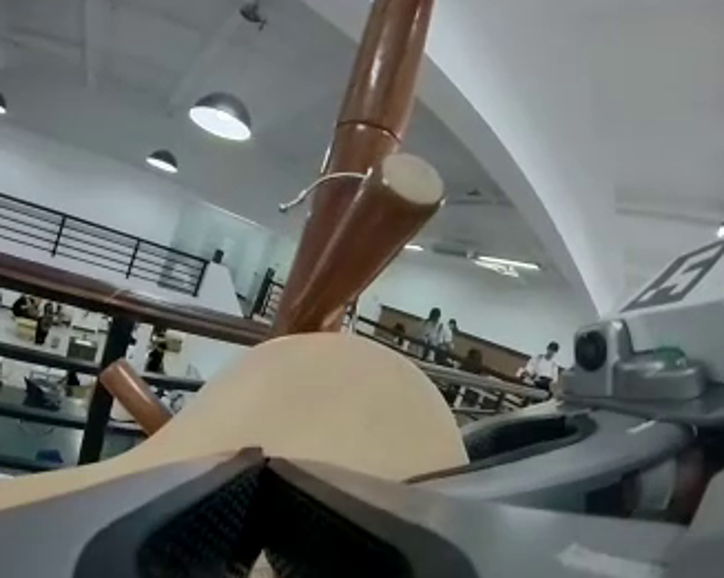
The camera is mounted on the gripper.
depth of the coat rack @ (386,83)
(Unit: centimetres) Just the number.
14.4
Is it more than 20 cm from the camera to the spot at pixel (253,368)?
no
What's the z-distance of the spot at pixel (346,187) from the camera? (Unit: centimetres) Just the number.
14.5
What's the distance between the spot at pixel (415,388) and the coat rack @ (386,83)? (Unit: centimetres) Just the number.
13.2
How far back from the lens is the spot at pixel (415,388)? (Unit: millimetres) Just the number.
125
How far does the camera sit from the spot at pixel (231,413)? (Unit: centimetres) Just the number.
10.1
